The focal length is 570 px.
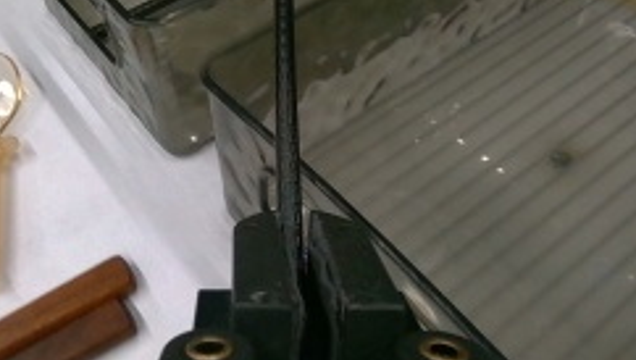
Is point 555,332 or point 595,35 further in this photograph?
point 595,35

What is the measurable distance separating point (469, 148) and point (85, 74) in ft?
0.64

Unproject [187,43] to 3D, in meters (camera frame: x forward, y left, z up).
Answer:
(0.211, 0.049, 0.051)

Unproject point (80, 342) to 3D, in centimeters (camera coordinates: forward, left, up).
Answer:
(19.3, 8.5, -5.9)

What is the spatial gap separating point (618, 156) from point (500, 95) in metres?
0.06

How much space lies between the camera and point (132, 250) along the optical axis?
22.8cm

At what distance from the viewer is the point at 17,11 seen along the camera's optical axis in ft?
1.05

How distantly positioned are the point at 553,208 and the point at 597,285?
0.116 feet

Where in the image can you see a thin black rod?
[285,59]

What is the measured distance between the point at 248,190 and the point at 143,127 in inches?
3.70

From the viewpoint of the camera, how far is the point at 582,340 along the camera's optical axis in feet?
0.70

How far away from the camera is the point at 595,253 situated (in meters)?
0.24

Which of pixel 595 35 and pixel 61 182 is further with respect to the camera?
pixel 595 35

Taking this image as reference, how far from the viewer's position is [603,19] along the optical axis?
322mm

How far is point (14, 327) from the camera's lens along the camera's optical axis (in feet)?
0.64

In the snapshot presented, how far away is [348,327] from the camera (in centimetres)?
7.2

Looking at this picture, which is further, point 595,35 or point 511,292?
point 595,35

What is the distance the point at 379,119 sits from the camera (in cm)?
27.5
